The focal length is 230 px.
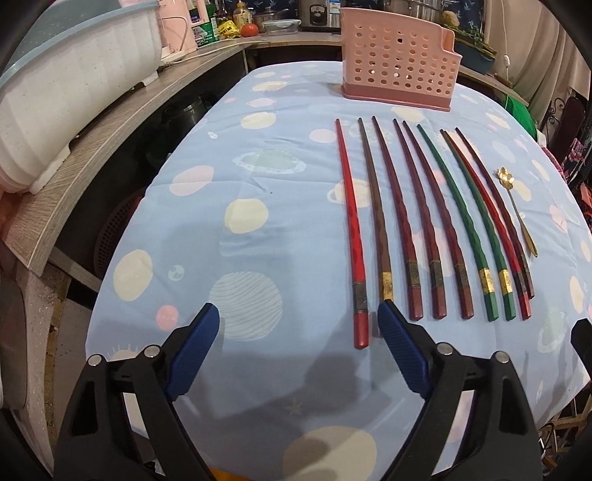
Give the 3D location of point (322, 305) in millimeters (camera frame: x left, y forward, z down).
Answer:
(-15, 130, 39)

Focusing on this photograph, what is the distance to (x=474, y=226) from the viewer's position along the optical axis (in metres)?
0.145

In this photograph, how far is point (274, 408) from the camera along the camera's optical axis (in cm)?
9.9

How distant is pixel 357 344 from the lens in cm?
11.4

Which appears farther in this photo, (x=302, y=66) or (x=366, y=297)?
(x=302, y=66)

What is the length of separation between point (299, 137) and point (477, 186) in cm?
19.7

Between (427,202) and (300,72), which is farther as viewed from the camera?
(300,72)

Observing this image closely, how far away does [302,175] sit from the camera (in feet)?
0.625

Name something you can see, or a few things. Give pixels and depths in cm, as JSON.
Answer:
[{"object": "red stick", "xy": [353, 237], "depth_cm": 15.2}, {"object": "pink caddy", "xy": [398, 70], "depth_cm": 22.7}, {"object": "cloth", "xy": [222, 178], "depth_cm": 19.8}]

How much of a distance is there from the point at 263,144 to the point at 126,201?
0.477 m

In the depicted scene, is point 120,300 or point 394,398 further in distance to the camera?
point 120,300

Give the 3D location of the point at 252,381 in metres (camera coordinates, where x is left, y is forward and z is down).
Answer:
(0.024, 0.109, 0.079)

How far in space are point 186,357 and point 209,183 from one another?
0.532ft

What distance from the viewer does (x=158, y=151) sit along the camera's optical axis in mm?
507

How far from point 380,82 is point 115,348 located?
0.421 m

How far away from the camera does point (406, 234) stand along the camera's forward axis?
0.489 feet

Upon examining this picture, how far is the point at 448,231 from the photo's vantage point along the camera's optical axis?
0.148 metres

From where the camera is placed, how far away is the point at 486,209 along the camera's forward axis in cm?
15.2
